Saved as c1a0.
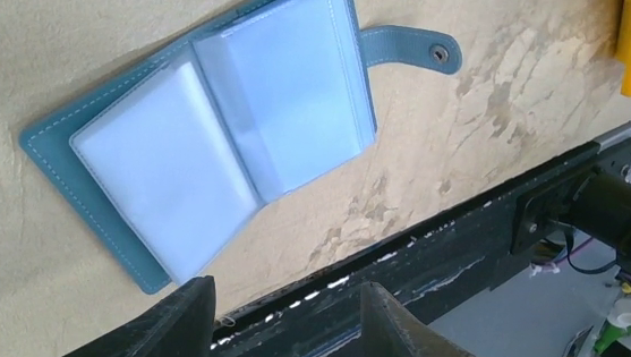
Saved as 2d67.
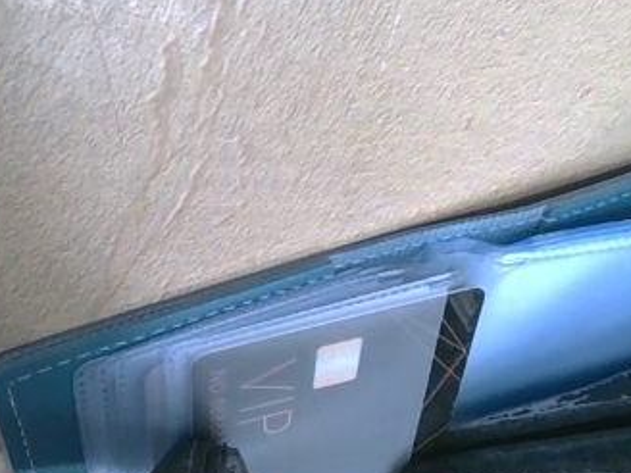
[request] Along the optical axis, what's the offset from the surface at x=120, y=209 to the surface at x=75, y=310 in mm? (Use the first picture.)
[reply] The distance from the camera to the surface at x=75, y=310 exceeds that to the surface at x=120, y=209 by 34 mm.
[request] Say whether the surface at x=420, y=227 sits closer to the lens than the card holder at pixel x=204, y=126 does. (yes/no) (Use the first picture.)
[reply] no
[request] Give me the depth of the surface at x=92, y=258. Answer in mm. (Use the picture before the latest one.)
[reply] The surface at x=92, y=258 is at a depth of 225 mm.
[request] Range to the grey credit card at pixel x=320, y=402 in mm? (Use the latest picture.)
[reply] The grey credit card at pixel x=320, y=402 is at a depth of 149 mm.
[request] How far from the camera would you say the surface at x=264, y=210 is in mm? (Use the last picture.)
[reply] From where the picture was taken, the surface at x=264, y=210 is about 124 mm away.
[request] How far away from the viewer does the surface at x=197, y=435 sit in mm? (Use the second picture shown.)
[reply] The picture puts the surface at x=197, y=435 at a depth of 142 mm.
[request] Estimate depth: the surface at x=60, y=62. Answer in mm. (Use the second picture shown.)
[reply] The depth at the surface at x=60, y=62 is 93 mm.
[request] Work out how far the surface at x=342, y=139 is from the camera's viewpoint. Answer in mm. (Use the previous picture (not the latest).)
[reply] The distance from the camera to the surface at x=342, y=139 comes out to 263 mm.
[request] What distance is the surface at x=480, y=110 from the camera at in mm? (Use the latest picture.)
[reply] The camera is separated from the surface at x=480, y=110 by 135 mm.
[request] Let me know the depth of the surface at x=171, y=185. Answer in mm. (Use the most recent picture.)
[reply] From the lens, the surface at x=171, y=185 is about 113 mm away.
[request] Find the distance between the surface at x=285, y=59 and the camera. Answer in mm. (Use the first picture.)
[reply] The surface at x=285, y=59 lies at roughly 224 mm from the camera.
